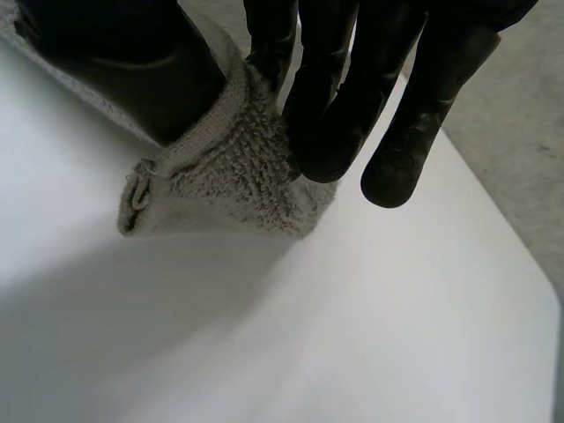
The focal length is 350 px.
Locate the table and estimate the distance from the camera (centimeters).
(519, 265), 55.4cm
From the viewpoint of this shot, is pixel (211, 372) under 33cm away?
yes
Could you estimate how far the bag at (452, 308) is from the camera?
I can't find the bag in this picture.
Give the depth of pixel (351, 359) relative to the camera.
25.8cm, roughly.
